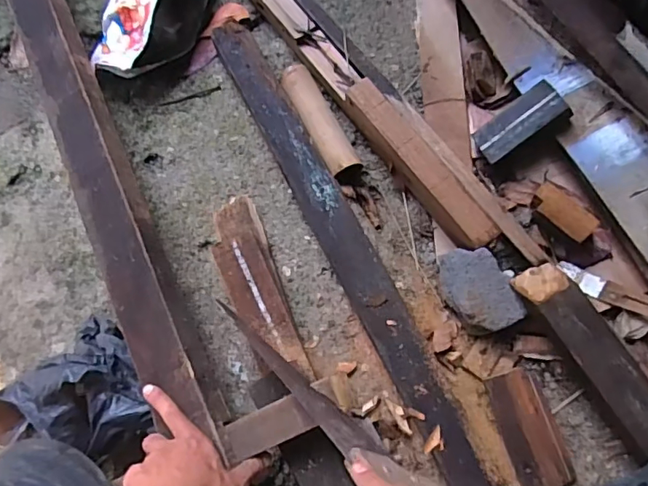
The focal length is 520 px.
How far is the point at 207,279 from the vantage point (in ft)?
2.402

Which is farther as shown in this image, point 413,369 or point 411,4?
point 411,4

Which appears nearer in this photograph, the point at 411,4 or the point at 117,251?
the point at 117,251

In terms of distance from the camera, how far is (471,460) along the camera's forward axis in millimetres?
605

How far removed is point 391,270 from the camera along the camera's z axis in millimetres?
718

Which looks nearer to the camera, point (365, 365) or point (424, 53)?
point (365, 365)

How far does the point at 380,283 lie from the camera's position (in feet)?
2.186

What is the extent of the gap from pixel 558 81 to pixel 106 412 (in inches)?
27.76

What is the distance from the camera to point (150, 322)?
1.821ft

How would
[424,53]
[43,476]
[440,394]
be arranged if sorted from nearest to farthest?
[43,476] < [440,394] < [424,53]

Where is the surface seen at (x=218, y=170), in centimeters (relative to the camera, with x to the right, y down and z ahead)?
(-15.6, -10.8, 77.0)

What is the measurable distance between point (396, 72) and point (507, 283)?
1.186 ft

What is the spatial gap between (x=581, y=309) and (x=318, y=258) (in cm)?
33.7

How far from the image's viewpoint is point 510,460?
0.644 meters

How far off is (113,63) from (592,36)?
2.159 feet

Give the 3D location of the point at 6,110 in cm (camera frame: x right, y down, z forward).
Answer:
(-51.8, -21.5, 84.4)

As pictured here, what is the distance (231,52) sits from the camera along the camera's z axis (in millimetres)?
764

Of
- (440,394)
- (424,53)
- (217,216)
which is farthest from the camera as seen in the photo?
(424,53)

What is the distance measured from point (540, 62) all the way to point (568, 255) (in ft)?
0.871

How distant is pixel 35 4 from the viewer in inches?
27.06

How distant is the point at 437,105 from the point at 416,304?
0.972ft

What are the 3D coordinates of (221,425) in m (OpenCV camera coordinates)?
(-0.104, 0.186, 0.529)

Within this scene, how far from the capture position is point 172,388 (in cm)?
53.6
